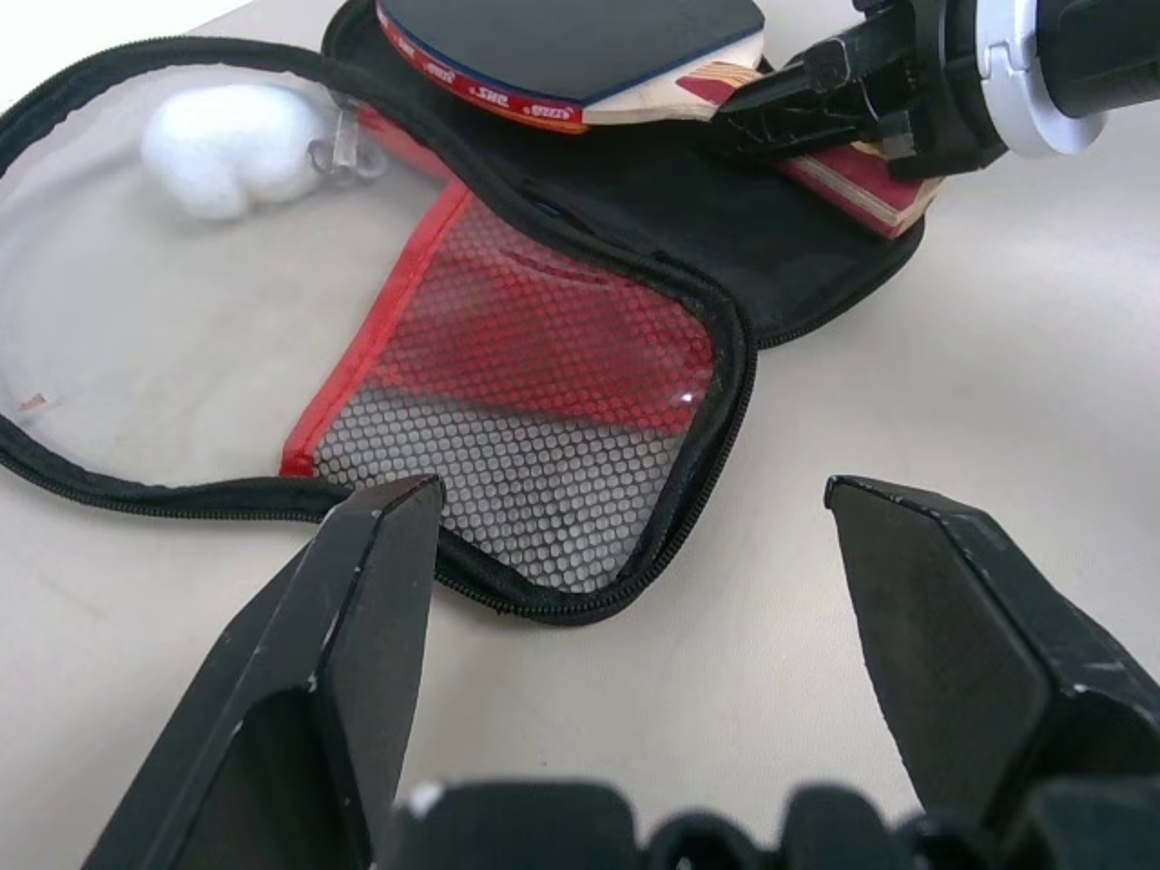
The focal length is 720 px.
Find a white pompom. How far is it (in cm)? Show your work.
Pixel: (227, 145)
Opposite edges: (142, 153), (307, 153)
Span in pixels = 307 - 142 = 165 px
Real span ≈ 5.9 cm
Depth = focal length · real span / span in pixels = 720 · 5.9 / 165 = 25.7 cm
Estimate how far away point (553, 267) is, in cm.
22.5
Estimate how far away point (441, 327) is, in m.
0.224
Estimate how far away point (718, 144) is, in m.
0.255
